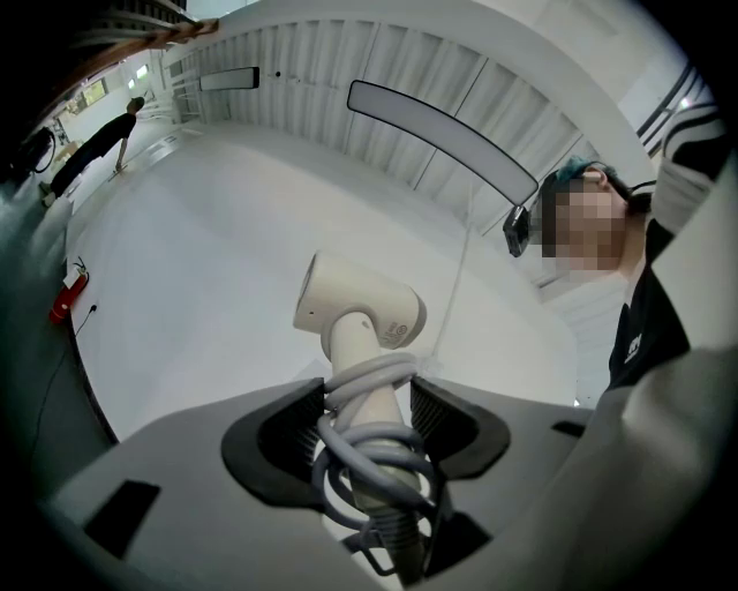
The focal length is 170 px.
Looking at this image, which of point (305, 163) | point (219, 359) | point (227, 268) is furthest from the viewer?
point (305, 163)

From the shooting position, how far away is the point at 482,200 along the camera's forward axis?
118.2 cm

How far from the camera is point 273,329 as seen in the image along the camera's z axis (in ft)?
2.15

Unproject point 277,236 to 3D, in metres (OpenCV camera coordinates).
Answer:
(-0.507, -0.325, 0.849)

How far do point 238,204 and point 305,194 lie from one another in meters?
0.45

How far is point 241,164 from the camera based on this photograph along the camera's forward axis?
1.06 m

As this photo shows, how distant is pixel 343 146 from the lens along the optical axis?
1.38 meters

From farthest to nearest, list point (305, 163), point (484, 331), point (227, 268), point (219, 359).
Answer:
point (305, 163) > point (484, 331) > point (227, 268) > point (219, 359)

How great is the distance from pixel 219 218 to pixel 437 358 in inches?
57.10

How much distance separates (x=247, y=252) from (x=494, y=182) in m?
1.38

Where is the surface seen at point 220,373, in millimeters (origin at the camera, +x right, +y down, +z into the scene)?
(-587, 303, 522)

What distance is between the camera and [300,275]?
79.1 centimetres

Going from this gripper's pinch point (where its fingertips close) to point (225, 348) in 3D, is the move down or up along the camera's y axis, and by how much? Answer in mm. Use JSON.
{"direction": "down", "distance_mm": 157}

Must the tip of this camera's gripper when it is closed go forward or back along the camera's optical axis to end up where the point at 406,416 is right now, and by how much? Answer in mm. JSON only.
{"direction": "forward", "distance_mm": 520}

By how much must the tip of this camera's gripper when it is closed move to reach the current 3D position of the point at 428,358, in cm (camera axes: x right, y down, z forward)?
(25.3, 23.2, 63.8)

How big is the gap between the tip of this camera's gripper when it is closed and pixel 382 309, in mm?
50

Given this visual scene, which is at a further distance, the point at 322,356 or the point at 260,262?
the point at 260,262

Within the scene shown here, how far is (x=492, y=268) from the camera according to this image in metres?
1.23

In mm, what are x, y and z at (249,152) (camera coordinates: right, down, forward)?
(-1137, -1342, 1156)

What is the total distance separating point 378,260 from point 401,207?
592 millimetres

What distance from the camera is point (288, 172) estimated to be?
111.9 cm

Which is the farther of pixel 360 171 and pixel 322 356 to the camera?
pixel 360 171

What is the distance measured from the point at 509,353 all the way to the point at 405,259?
908 millimetres

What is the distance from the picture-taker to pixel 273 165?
1.13m

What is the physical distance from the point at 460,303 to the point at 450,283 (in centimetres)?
13.6

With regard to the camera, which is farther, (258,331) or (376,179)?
(376,179)

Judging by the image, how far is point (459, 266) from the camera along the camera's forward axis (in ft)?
3.64
